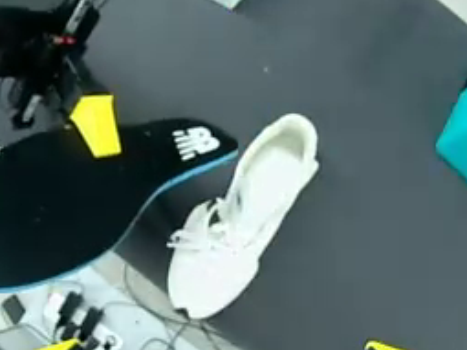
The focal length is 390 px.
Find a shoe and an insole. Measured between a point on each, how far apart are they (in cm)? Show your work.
Shoe: at (220, 242), depth ≈ 45.2 cm
Insole: at (43, 209), depth ≈ 19.4 cm
Difference across the image ≈ 10.0 cm
Depth difference = 45.2 - 19.4 = 25.8 cm
Distance = sqrt(difference across the image^2 + depth difference^2) = sqrt(10.0^2 + 25.8^2) = 27.7 cm
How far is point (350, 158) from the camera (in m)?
0.550
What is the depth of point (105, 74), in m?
0.566
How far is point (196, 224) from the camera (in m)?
0.502
